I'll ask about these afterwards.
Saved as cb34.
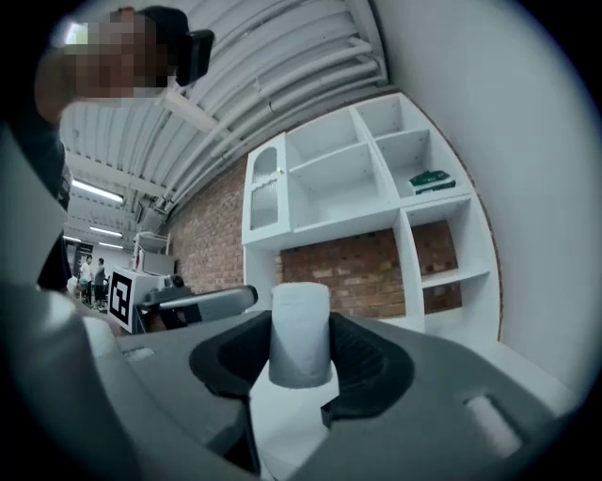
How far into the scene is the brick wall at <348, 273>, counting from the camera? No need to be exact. 77cm.
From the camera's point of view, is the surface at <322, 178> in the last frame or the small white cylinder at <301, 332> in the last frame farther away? The surface at <322, 178> in the last frame.
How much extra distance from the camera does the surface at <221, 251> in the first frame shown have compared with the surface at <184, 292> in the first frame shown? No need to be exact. 120cm.
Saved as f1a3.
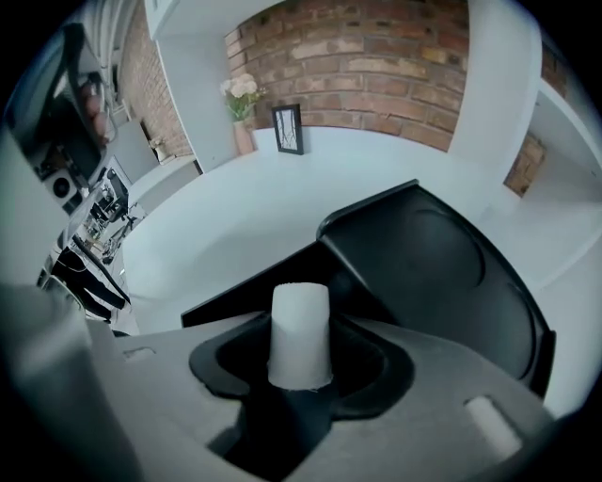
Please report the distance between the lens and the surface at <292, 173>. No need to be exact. 35cm.
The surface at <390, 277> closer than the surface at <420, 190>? Yes.
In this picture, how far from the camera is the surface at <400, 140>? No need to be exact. 29cm.
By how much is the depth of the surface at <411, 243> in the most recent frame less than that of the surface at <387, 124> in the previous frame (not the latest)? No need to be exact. 58cm.
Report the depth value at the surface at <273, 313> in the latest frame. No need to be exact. 9cm.
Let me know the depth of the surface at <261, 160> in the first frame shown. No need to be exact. 83cm.
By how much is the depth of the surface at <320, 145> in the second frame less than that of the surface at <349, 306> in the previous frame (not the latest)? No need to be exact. 31cm.
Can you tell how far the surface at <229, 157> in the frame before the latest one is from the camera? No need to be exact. 159cm.
